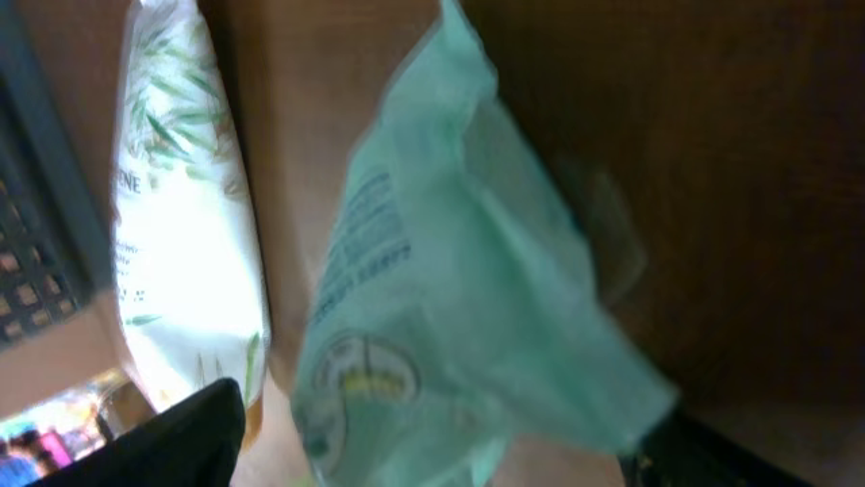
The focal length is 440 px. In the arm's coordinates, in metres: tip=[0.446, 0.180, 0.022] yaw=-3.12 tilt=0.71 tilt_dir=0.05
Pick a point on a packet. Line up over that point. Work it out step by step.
Packet: at (187, 259)
Going straight down, the gripper lands at: (427, 402)
Gap right in the image ≈ -0.132 m
Gap up in the image ≈ -0.012 m, ignoring height (the point only appears above the landing spot because of the viewpoint)
Image right, in the arm's axes = (cos(yaw), sin(yaw)) = (cos(-3.12), sin(-3.12)) = (-1.000, -0.022)
Image up, in the arm's axes = (-sin(yaw), cos(yaw)) = (0.022, -1.000)
Move = gap right * image right + gap up * image up = -0.132 * (-1.000, -0.022) + (-0.012) * (0.022, -1.000) = (0.132, 0.015) m
New position = tip + move = (0.446, 0.180) + (0.132, 0.015) = (0.578, 0.195) m
Distance to move = sqrt(0.132^2 + 0.015^2) = 0.133 m
Lined up already (within 0.02 m)? 0.133 >= 0.02, so no
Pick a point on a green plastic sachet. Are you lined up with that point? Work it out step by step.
Green plastic sachet: at (466, 353)
Going straight down, the gripper lands at: (427, 402)
Gap right in the image ≈ 0.010 m
Gap up in the image ≈ 0.019 m
Image right, in the arm's axes = (cos(yaw), sin(yaw)) = (cos(-3.12), sin(-3.12)) = (-1.000, -0.022)
Image up, in the arm's axes = (-sin(yaw), cos(yaw)) = (0.022, -1.000)
Move = gap right * image right + gap up * image up = 0.010 * (-1.000, -0.022) + 0.019 * (0.022, -1.000) = (-0.010, -0.019) m
New position = tip + move = (0.446, 0.180) + (-0.010, -0.019) = (0.436, 0.161) m
Distance to move = sqrt((-0.010)^2 + (-0.019)^2) = 0.021 m
Lined up (within 0.02 m)? 0.021 >= 0.02, so no
